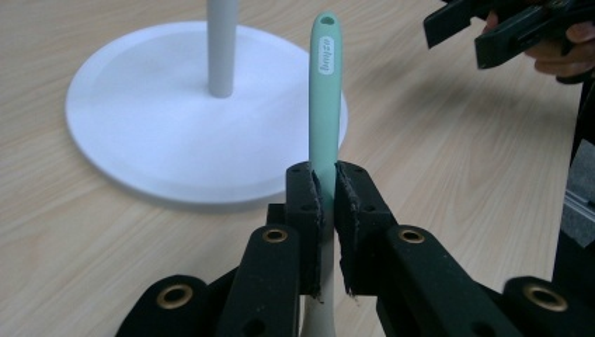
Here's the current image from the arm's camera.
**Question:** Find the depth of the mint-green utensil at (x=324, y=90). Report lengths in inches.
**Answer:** 3.8 inches

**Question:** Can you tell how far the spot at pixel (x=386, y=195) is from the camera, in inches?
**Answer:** 8.8 inches

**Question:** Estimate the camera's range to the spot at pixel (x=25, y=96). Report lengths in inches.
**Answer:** 8.6 inches

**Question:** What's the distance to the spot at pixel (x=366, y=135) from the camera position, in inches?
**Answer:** 10.2 inches

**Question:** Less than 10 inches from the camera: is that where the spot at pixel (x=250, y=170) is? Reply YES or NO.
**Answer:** YES

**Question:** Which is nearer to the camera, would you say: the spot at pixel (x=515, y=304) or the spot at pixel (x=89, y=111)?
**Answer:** the spot at pixel (x=515, y=304)

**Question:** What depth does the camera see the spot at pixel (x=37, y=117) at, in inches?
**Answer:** 8.2 inches

